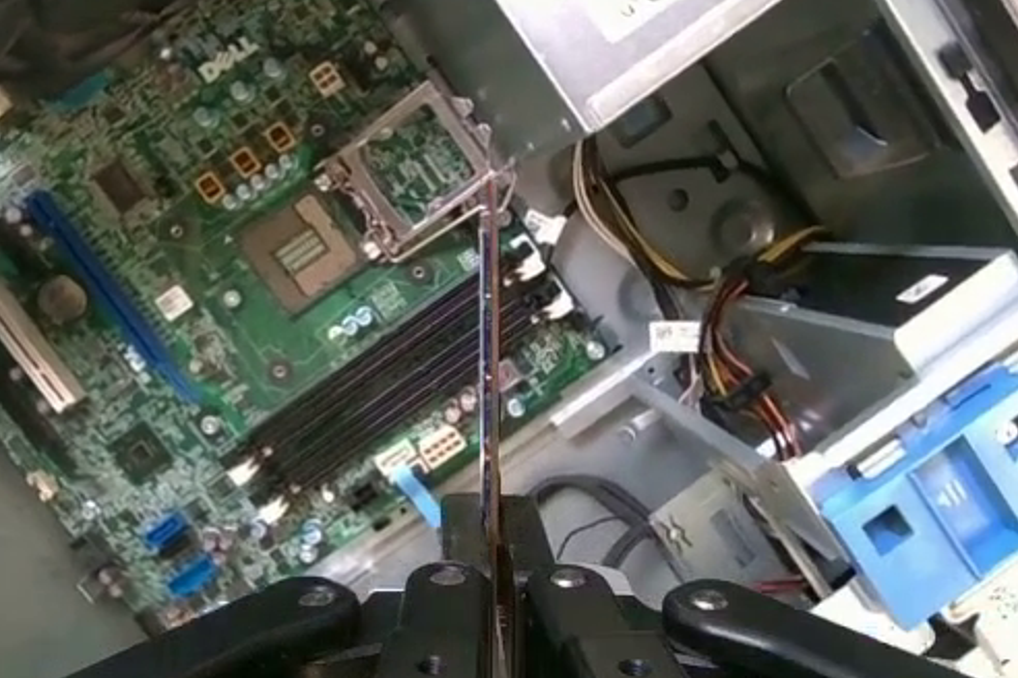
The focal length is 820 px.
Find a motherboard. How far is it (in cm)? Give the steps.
Pixel: (189, 275)
Opposite edges: (11, 453), (475, 124)
Size in the image = sqrt((475 - 11)**2 + (453 - 124)**2) = 569 px
True size ~ 24.7 cm
Depth = focal length * true size / size in the image = 820 * 24.7 / 569 = 35.6 cm
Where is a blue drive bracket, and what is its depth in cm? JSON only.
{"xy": [994, 470], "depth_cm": 21.5}
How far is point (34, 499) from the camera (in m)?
0.360
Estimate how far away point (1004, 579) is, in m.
0.228
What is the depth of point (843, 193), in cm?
31.4
